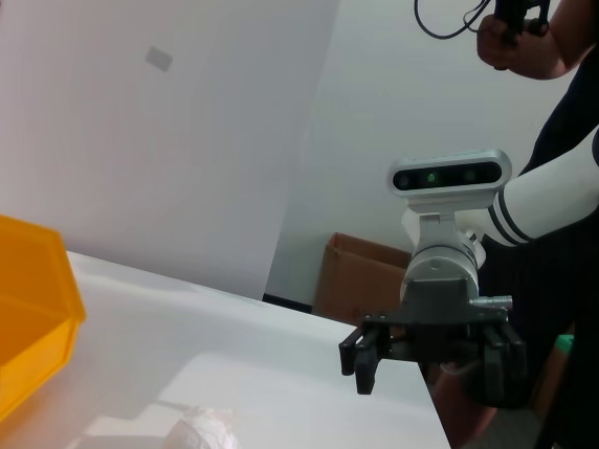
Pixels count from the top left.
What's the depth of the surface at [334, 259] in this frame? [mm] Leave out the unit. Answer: 2845
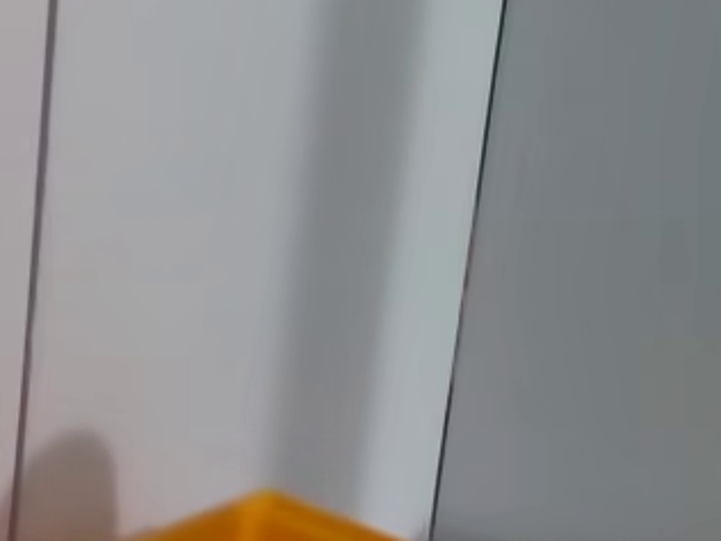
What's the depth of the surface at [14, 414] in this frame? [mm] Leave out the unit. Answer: 471
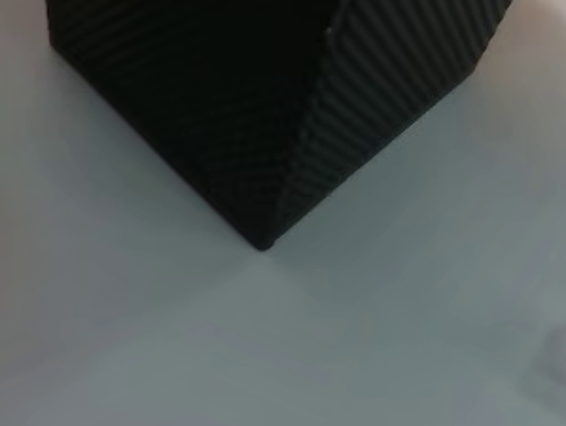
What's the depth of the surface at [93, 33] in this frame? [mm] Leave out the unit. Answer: 236
